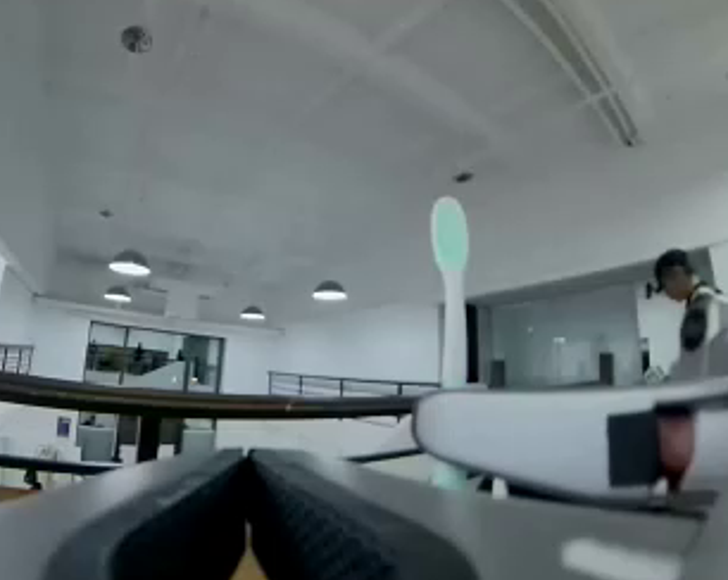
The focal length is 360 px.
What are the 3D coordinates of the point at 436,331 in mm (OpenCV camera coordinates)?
(1126, 639, 5796)

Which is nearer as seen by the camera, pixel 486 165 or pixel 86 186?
pixel 86 186

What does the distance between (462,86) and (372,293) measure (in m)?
3.71

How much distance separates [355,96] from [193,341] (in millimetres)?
5470

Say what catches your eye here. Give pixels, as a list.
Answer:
- toothbrush [450, 260]

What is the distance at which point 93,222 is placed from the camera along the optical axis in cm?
402.5

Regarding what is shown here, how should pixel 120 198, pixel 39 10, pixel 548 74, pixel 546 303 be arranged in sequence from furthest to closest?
pixel 546 303 → pixel 120 198 → pixel 548 74 → pixel 39 10

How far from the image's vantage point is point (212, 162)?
3497mm

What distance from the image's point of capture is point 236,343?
271.10 inches

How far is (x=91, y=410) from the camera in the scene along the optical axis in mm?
722

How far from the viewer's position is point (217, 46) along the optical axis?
7.302 ft

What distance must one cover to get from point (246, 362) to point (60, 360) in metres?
3.65

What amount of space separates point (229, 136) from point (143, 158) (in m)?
1.01

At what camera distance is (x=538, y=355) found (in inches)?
229.94

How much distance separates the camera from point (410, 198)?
4.87 m

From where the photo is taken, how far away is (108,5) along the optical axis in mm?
1603

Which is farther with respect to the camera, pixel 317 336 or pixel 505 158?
pixel 317 336

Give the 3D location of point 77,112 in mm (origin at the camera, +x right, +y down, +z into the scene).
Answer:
(-2516, -1680, 2341)
